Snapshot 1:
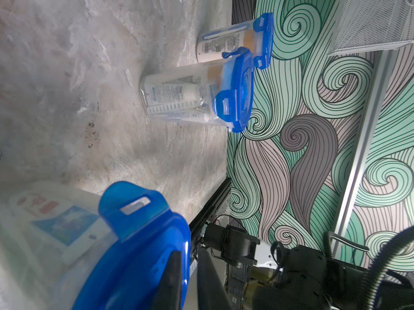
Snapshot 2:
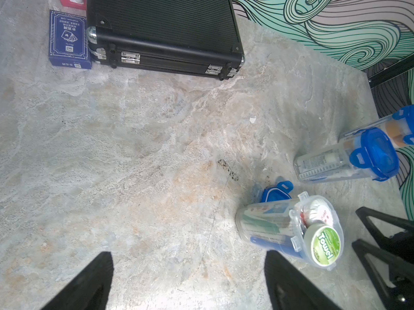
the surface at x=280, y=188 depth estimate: 16 inches
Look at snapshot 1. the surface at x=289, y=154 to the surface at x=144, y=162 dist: 23 inches
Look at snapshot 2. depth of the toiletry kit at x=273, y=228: 10 inches
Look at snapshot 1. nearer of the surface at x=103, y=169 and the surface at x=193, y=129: the surface at x=103, y=169
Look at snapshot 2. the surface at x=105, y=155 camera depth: 11 inches
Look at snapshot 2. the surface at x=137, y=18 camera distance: 12 inches
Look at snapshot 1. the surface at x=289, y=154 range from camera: 27 inches
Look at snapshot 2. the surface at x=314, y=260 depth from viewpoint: 8 inches
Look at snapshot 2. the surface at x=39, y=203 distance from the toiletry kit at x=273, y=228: 13 inches
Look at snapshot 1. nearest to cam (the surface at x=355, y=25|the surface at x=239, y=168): the surface at x=355, y=25
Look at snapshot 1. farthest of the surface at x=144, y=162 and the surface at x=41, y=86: the surface at x=144, y=162
